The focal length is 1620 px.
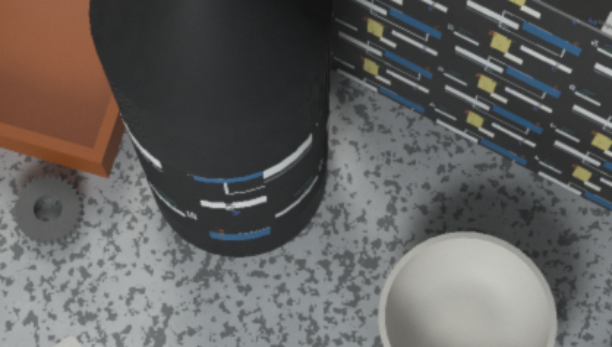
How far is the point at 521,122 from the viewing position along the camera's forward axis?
745 mm

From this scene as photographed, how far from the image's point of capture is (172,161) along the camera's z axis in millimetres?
636

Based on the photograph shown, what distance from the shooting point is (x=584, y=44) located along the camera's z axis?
626 millimetres

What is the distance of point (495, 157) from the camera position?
80.8 cm

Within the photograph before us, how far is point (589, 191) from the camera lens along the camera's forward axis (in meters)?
0.787

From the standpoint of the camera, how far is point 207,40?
0.541 metres

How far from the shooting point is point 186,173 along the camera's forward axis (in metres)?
0.645

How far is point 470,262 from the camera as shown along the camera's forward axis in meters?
0.784

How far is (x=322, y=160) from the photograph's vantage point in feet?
2.390
